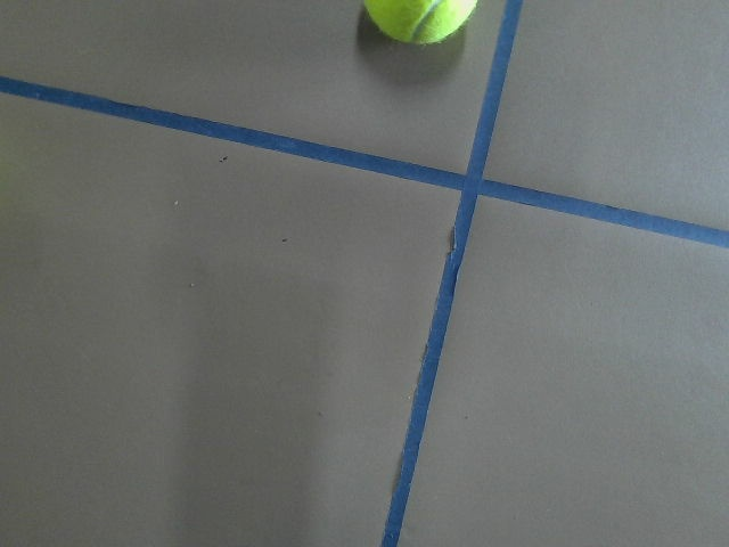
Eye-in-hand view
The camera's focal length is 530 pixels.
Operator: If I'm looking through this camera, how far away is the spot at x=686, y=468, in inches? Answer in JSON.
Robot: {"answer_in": 13.3}
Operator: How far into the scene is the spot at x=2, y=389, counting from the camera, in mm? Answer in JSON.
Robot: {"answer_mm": 351}
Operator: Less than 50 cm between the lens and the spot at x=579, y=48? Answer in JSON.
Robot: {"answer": true}
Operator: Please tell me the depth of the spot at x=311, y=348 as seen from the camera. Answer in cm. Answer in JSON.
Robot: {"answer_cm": 34.2}
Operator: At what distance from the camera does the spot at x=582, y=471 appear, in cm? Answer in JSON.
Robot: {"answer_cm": 33.9}
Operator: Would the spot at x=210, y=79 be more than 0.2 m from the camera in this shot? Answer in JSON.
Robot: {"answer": true}
